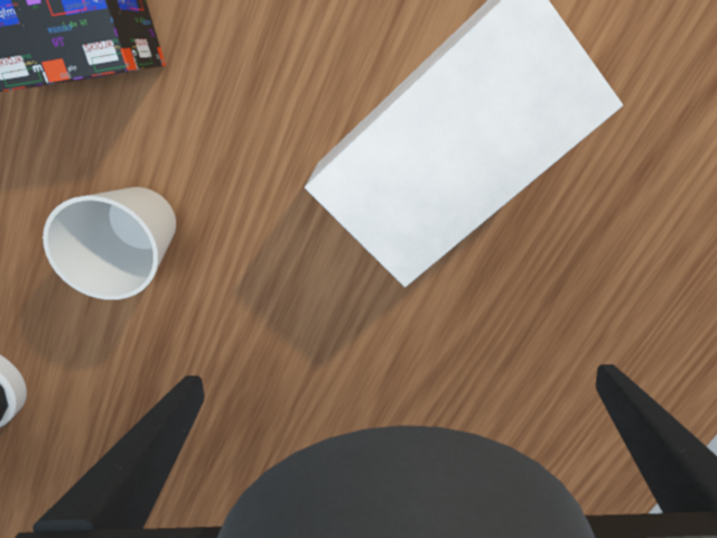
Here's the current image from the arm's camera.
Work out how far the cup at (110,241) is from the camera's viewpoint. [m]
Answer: Approximately 0.501 m.
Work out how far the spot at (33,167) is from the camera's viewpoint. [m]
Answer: Approximately 0.494 m.
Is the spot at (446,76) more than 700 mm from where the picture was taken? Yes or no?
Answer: No.
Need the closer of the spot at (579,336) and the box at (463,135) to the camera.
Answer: The box at (463,135).
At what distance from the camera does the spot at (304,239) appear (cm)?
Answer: Approximately 50.8 cm.
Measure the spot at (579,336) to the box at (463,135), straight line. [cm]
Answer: Approximately 27.0 cm.
